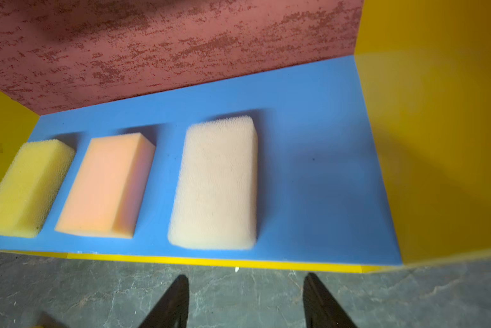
In this gripper-camera view, which is farther from the fingertips: the yellow sponge at 16,211 or the cream sponge at 213,220?
Answer:
the yellow sponge
I'm trying to figure out the layout here. Is the yellow sponge at 16,211 on the left or the right of the blue board at 324,213 in the photo?
Answer:
left
